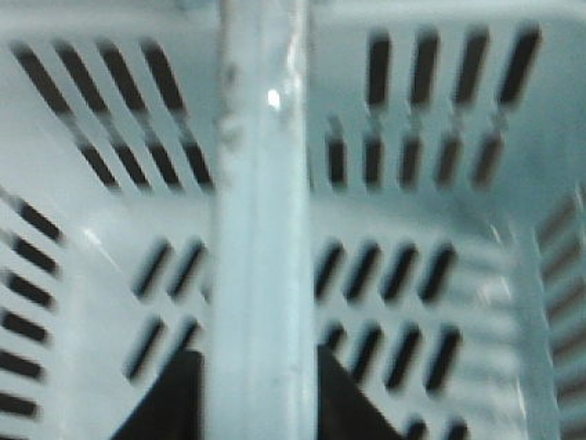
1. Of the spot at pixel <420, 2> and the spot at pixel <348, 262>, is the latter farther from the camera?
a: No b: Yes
b: Yes
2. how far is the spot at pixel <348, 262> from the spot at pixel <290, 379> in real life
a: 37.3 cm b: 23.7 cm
b: 23.7 cm
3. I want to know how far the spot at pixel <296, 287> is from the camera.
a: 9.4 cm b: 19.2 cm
a: 9.4 cm
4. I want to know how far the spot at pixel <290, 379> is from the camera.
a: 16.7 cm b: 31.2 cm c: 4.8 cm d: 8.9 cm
d: 8.9 cm
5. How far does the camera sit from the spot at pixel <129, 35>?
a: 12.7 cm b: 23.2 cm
b: 23.2 cm
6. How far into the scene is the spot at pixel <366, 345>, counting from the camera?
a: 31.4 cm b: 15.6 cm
a: 31.4 cm
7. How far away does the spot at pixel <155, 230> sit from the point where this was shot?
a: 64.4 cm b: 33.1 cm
b: 33.1 cm
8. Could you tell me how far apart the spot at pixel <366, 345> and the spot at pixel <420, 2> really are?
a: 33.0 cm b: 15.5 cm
b: 15.5 cm
